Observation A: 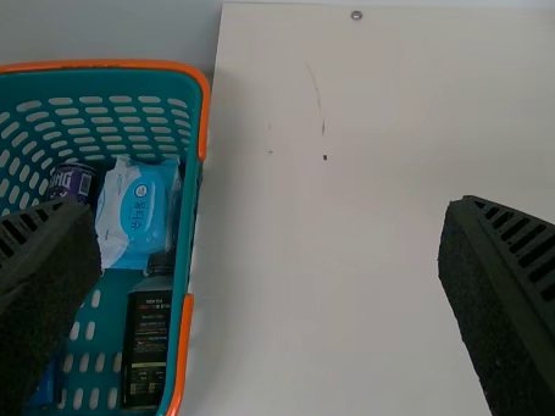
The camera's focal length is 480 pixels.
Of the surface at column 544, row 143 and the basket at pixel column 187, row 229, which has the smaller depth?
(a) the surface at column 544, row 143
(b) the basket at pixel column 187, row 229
(b)
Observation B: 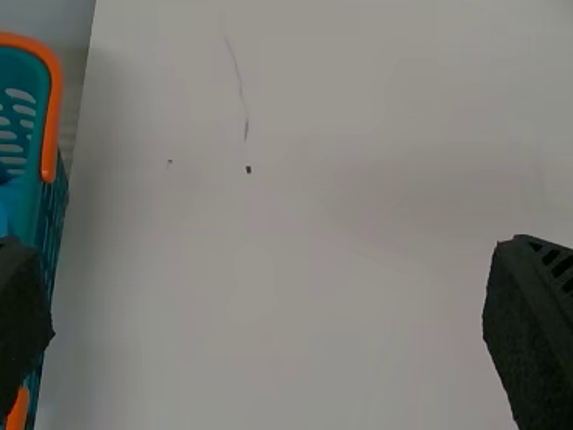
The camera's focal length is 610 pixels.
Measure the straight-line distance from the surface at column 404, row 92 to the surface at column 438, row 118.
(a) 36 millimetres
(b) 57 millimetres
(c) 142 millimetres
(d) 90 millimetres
(a)
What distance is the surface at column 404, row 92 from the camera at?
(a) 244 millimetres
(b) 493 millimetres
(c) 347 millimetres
(b)
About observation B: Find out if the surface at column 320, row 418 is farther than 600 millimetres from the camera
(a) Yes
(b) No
(b)
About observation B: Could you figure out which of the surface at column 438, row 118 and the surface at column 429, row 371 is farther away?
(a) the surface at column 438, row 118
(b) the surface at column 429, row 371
(a)
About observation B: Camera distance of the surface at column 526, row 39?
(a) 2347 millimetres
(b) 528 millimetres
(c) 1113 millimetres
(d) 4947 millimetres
(b)
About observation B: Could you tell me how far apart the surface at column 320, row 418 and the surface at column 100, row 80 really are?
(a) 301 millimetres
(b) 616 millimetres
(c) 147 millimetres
(a)
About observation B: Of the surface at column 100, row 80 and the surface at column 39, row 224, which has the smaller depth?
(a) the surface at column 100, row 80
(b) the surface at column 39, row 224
(b)
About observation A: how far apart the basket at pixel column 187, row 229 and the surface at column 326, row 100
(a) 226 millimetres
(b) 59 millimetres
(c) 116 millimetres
(a)
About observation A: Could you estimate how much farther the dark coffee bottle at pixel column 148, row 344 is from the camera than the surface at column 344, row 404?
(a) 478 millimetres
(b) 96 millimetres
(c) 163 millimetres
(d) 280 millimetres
(b)
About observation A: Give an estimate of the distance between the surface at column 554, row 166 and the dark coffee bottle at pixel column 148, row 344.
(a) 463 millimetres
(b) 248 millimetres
(a)
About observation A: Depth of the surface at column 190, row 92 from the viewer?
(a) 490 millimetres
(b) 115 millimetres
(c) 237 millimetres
(a)
